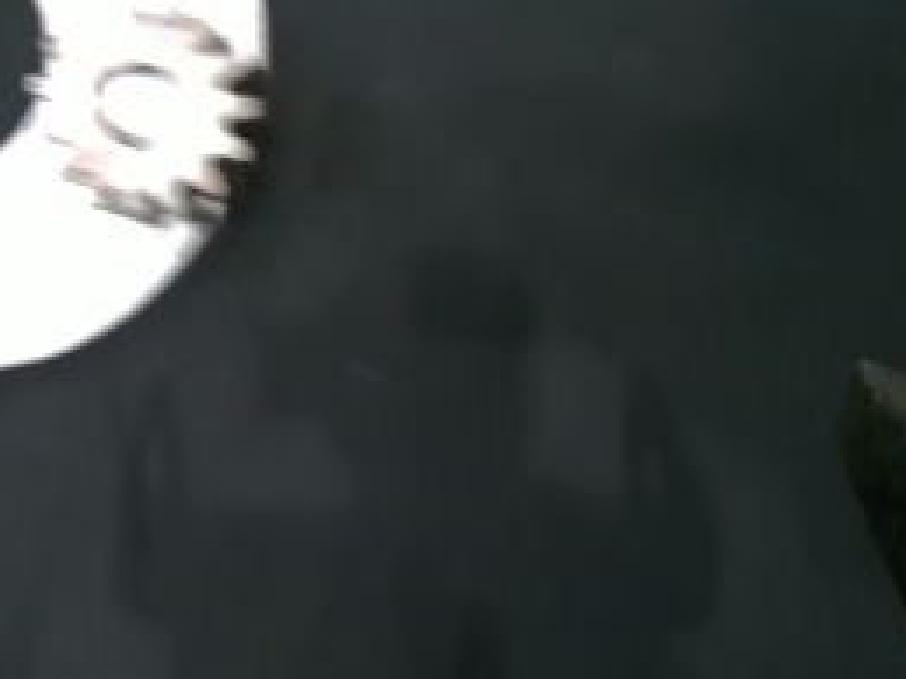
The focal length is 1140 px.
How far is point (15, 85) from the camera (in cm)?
24.7
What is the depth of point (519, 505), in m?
0.25
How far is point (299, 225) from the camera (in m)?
0.25
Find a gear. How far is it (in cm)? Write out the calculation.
Pixel: (148, 106)
Edges: (43, 119), (257, 119)
Apparent size = 257 - 43 = 214 px
Physical size ≈ 4.0 cm
Depth = focal length * physical size / apparent size = 1140 * 4.0 / 214 = 21.3 cm
